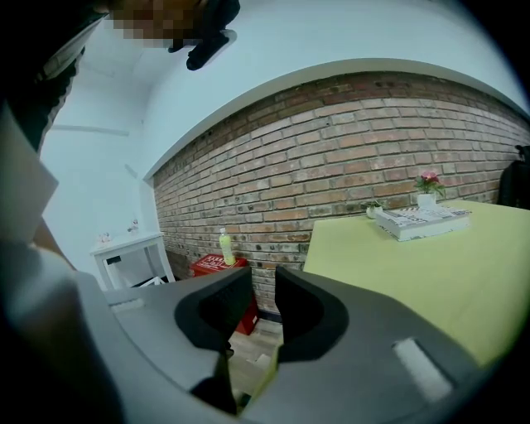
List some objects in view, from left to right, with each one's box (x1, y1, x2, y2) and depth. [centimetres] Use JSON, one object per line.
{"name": "red box", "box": [190, 254, 258, 335], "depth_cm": 72.5}
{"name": "plastic bottle", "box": [219, 228, 235, 266], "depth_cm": 67.2}
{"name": "small potted plant", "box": [361, 200, 383, 219], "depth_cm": 37.3}

